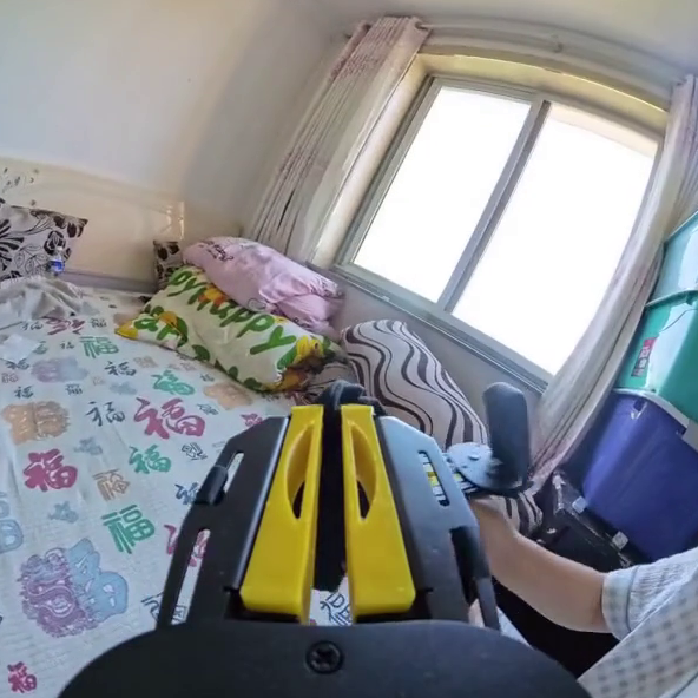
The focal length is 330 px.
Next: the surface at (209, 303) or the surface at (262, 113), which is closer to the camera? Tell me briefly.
Going with the surface at (209, 303).

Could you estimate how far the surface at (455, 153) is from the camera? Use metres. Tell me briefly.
It's about 1.87 metres away.

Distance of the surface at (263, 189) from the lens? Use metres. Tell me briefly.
I'd estimate 2.29 metres.

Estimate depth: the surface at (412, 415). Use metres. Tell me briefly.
Looks like 1.09 metres.

